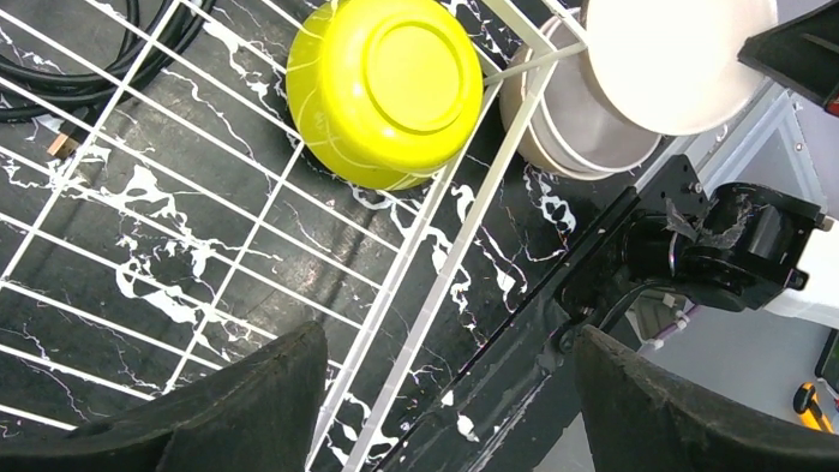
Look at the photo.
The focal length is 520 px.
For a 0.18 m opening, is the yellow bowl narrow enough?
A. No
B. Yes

B

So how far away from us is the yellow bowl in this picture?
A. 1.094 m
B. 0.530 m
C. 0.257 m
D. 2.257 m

C

